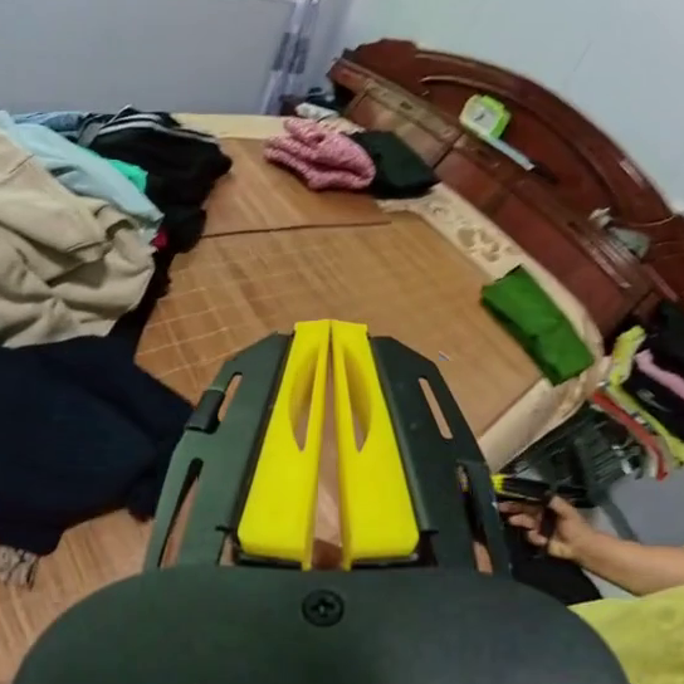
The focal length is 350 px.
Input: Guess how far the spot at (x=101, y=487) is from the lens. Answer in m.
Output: Its depth is about 0.458 m.
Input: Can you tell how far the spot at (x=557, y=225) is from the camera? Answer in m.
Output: About 1.422 m from the camera.
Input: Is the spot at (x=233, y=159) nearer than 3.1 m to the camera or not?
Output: yes
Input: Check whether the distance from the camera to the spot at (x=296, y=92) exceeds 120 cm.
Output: yes
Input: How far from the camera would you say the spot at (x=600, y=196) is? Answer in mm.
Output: 1355 mm.
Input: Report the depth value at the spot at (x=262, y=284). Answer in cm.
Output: Somewhere near 96.2 cm.
